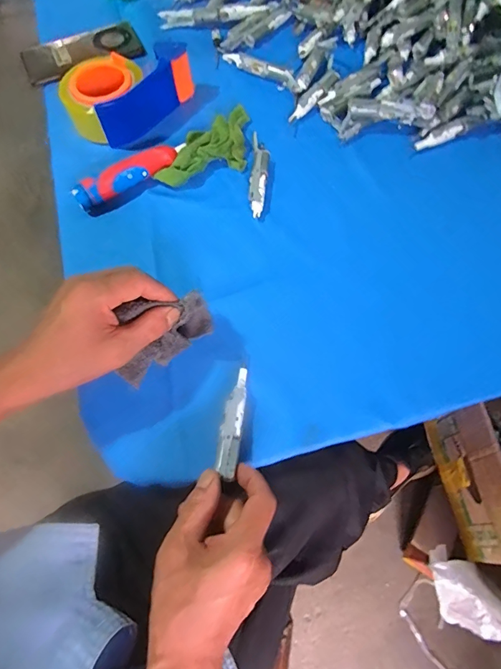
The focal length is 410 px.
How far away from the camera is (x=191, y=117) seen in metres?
0.55

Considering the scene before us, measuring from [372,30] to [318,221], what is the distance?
32.5 centimetres

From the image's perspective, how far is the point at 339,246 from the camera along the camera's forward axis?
0.48 metres

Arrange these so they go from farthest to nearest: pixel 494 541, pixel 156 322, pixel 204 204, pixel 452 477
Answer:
pixel 452 477, pixel 494 541, pixel 204 204, pixel 156 322

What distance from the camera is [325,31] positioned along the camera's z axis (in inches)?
23.10

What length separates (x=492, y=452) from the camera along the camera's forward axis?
0.60 metres

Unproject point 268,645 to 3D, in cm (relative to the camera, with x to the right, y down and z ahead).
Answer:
(2.0, 33.9, 45.1)

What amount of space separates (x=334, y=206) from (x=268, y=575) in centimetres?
39.4

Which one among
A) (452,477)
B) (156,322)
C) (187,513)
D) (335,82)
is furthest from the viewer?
(452,477)

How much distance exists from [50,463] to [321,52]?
2.949ft

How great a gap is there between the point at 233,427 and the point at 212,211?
0.26 meters

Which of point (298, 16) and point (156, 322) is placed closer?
point (156, 322)

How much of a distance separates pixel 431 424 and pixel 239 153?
1.945 ft

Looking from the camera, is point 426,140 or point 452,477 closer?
point 426,140

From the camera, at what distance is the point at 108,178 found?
1.552 ft

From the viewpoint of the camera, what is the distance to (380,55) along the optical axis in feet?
1.86

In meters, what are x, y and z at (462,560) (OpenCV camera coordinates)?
(0.356, 0.381, 0.696)

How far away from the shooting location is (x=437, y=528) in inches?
29.83

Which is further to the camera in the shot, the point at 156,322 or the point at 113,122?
the point at 113,122

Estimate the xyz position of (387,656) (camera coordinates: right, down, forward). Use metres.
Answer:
(0.279, 0.651, 0.838)

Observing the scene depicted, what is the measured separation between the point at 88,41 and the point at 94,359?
1.779 ft

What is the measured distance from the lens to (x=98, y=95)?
511 mm

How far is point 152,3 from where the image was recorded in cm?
63.8
